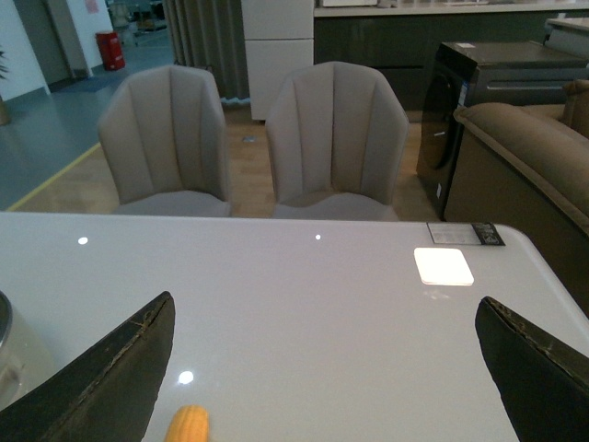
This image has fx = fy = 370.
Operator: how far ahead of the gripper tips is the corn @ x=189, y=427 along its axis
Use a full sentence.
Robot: Counting only the direction the gripper points, the corn @ x=189, y=427 is ahead of the jaw tips by 14.3 cm.
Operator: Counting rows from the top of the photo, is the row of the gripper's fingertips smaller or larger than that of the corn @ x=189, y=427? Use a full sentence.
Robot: The row number is smaller for the gripper's fingertips.
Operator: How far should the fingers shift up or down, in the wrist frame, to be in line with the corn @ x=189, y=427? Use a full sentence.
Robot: Relative to where the jaws point in the wrist view, the corn @ x=189, y=427 is 29.7 cm down.
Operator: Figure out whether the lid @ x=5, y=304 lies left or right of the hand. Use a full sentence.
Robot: With the gripper as reference, the lid @ x=5, y=304 sits to the left.
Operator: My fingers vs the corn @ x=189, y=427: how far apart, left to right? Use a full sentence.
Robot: The left/right displacement of the corn @ x=189, y=427 relative to the tool tip is 11.7 cm to the left.
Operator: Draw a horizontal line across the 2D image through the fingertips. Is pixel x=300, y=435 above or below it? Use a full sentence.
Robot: In the 2D image, pixel x=300, y=435 is below the fingertips.
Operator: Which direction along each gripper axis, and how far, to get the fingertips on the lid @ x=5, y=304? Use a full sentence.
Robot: In the gripper's own frame, the offset from the fingertips to the lid @ x=5, y=304 is 32.2 cm to the left, 20.1 cm down and 22.0 cm forward.
